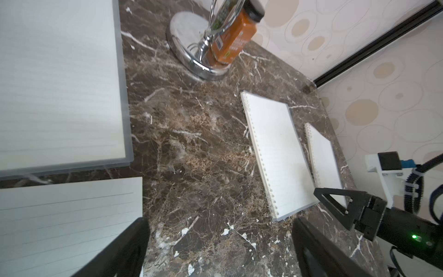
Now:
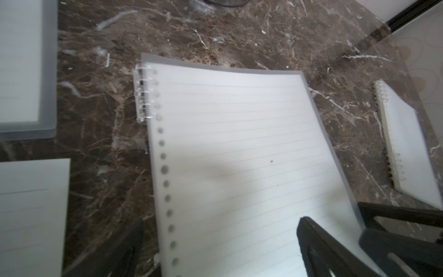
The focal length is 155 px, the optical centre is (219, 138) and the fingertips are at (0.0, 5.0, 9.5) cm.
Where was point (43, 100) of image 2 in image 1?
[126, 145]
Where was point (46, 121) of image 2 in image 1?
[129, 157]
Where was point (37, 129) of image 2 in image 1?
[124, 162]
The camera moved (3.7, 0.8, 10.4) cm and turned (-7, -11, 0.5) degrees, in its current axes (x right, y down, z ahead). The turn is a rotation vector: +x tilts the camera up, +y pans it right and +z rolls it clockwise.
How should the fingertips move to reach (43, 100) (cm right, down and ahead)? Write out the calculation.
Same point in image 1: (126, 145)
Lens distortion: small
Corrected for the turn = (126, 145) rotated by (7, 11, -0.5) degrees = (163, 127)
Disparity in x = 163 - 43 = 120 px
Pixels from centre = 163 - 219 = -56 px
Depth = (focal length * move right - pixels from centre * move ahead) / disparity = (155 * 3.7 - (-56) * 10.4) / 120 = (573.5 - (-582.4)) / 120 = 1155.9 / 120 = 9.6 cm
Right of the camera: about -10.9 cm
Down from the camera: about -2.2 cm
From the fingertips = (right, down, depth) - fingertips = (-10.9, -2.2, 9.6) - (0.0, 5.0, 9.5) = (-10.9, -7.2, 0.1) cm
Would the fingertips close on that exact spot? no
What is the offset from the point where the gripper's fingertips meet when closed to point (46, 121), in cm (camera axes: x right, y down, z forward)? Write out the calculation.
Same point in image 1: (129, 157)
Lens distortion: small
Corrected for the turn = (129, 157) rotated by (7, 11, -0.5) degrees = (166, 138)
Disparity in x = 166 - 46 = 120 px
Pixels from centre = 166 - 219 = -53 px
Depth = (focal length * move right - pixels from centre * move ahead) / disparity = (155 * 3.7 - (-53) * 10.4) / 120 = (573.5 - (-551.2)) / 120 = 1124.7 / 120 = 9.4 cm
Right of the camera: about -10.6 cm
Down from the camera: about -0.9 cm
From the fingertips = (right, down, depth) - fingertips = (-10.6, -0.9, 9.4) - (0.0, 5.0, 9.5) = (-10.6, -5.9, -0.1) cm
Would the fingertips close on that exact spot? no
